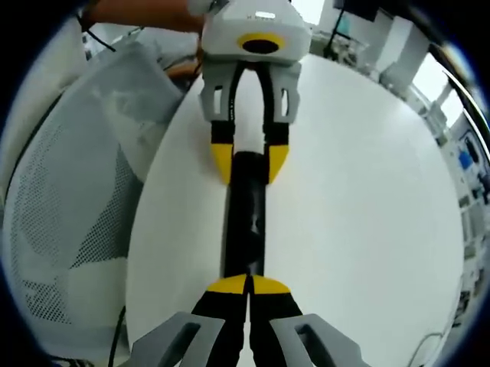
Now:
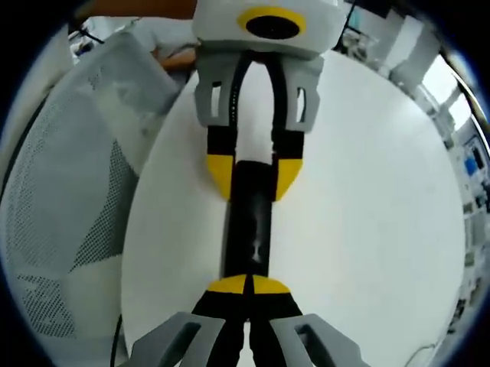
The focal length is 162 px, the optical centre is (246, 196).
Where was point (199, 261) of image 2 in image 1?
[202, 238]
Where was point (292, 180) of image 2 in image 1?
[281, 164]
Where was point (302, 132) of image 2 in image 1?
[287, 123]
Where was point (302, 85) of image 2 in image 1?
[285, 86]
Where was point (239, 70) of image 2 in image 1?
[235, 76]
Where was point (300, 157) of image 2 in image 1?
[286, 144]
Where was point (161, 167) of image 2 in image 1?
[169, 159]
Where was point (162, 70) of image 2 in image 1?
[167, 78]
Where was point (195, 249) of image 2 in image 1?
[199, 228]
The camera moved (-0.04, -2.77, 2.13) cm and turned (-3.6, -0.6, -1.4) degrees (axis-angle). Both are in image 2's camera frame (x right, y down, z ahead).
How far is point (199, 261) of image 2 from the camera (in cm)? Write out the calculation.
In image 1: (202, 238)
Lens distortion: too large to triangulate
Estimated depth ≈ 13.5 cm
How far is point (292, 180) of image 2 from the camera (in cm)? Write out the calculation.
In image 1: (281, 164)
Lens distortion: small
With the camera's turn undone = (281, 164) rotated by (3.6, 0.6, 1.4) degrees = (284, 154)
Parallax in y = 154 − 180 = -26 px
Pixels from centre = 154 − 196 = -42 px
Depth = (focal length × move down − pixels from centre × move ahead) ÷ parallax = (162 × (-2.77) − (-42) × 2.13) ÷ (-26) = (-448.74 − (-89.46)) ÷ (-26) = -359.28 ÷ (-26) = 13.8 cm
